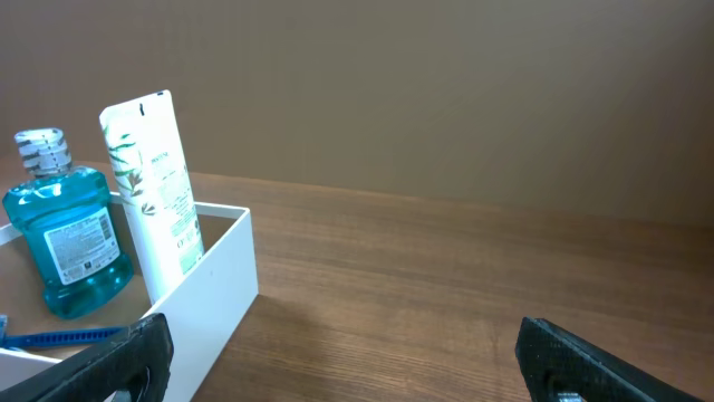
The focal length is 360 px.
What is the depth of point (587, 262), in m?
0.462
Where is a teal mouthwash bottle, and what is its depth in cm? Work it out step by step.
Location: (56, 204)
Edge pixels: (28, 131), (103, 304)
Size in the image = √((103 − 28)² + (304 − 131)²) = 189 px
Real size ≈ 17.2 cm
Depth = focal length × real size ÷ size in the image = 360 × 17.2 ÷ 189 = 32.8 cm
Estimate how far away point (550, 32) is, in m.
0.480
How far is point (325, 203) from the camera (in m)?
0.590
